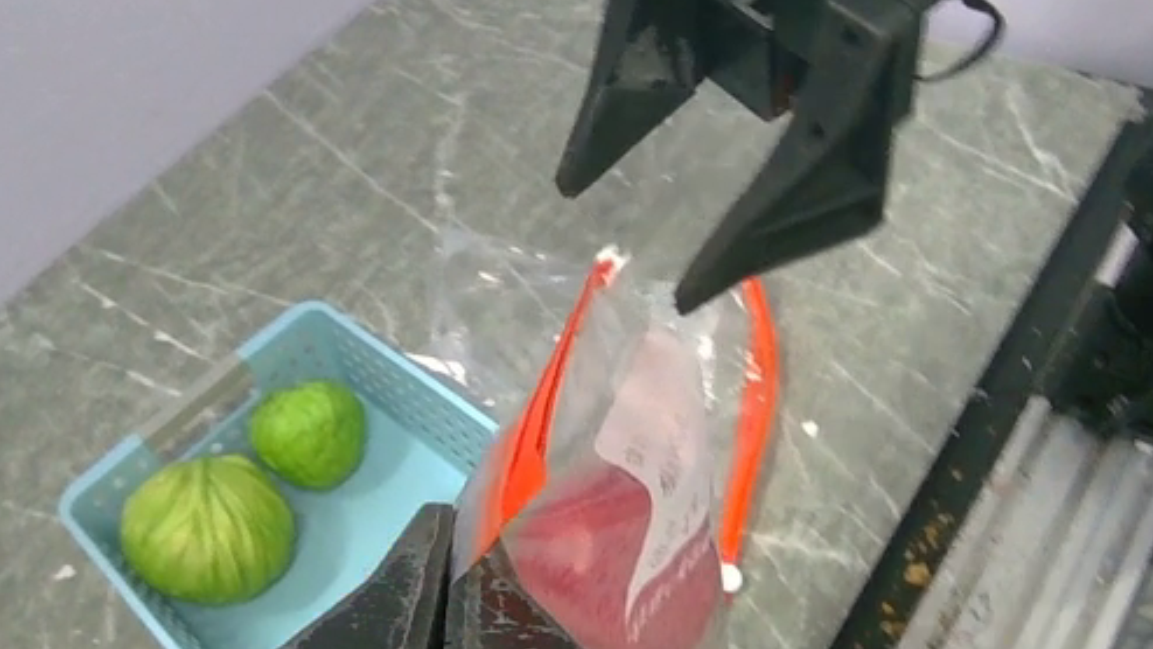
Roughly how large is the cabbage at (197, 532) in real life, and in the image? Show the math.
Physical size ≈ 9.5 cm
Edges: (123, 542), (292, 521)
Apparent size = √((292 - 123)² + (542 - 521)²) = 170 px
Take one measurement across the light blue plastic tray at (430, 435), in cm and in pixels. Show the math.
Physical size ≈ 21.1 cm
Edges: (130, 603), (419, 366)
Apparent size = √((419 - 130)² + (603 - 366)²) = 374 px
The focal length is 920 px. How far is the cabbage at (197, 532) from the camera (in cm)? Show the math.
Distance = focal length × physical size / apparent size = 920 × 9.5 / 170 = 51.4 cm
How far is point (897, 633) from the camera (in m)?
0.510
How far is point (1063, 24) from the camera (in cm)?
76.4
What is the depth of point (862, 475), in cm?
56.0
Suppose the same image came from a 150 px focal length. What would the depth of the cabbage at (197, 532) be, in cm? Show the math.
Distance = focal length × physical size / apparent size = 150 × 9.5 / 170 = 8.4 cm
